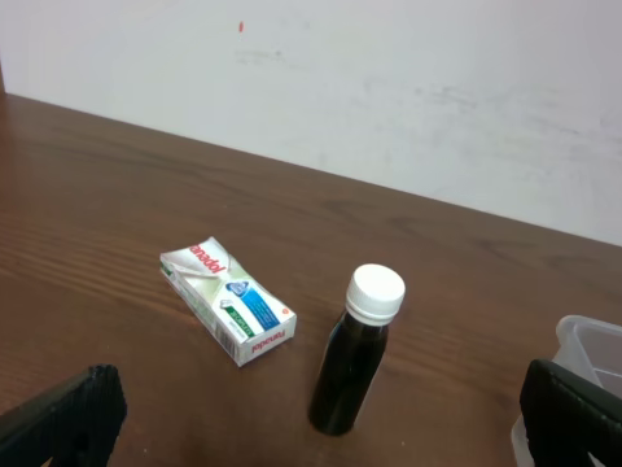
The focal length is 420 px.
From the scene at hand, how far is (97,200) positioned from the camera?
1.456 feet

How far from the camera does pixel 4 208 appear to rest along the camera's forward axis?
0.400 meters

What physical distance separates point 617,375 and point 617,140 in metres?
0.399

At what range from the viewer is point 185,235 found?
0.419 meters

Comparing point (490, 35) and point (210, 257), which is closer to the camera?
point (210, 257)

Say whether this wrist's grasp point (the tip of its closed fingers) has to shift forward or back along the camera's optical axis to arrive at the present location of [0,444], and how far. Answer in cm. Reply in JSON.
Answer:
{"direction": "back", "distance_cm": 3.4}

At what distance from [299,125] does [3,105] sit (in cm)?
42.5

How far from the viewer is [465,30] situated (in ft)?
1.628

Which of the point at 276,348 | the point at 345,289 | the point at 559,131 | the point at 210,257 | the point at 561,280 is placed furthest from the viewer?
the point at 559,131

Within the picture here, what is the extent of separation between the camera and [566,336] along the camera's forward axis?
0.238 metres

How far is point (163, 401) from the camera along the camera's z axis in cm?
26.4

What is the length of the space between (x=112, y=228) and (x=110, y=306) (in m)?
0.110

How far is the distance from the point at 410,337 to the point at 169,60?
18.87 inches

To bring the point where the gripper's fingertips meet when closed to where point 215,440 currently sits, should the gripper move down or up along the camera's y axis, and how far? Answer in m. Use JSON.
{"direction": "down", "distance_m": 0.089}

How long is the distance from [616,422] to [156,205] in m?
0.449

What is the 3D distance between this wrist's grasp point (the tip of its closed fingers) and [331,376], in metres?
0.158

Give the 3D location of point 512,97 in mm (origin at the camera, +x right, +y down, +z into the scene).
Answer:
(253, -170, 525)

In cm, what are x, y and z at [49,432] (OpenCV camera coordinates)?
(-4.4, 3.4, 7.1)

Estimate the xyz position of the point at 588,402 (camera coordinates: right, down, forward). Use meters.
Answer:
(0.049, 0.030, 0.073)

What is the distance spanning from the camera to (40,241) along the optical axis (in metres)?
0.370

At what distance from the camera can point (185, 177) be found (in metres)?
0.523

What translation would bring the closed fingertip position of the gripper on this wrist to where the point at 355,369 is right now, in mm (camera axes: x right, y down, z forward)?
(26, 42, 141)

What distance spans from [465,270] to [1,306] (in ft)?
1.403

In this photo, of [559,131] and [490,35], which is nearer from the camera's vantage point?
[490,35]

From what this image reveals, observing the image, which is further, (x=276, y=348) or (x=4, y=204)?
(x=4, y=204)

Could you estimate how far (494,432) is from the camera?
0.957 feet

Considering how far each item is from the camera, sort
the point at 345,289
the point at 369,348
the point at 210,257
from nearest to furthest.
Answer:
the point at 369,348
the point at 210,257
the point at 345,289
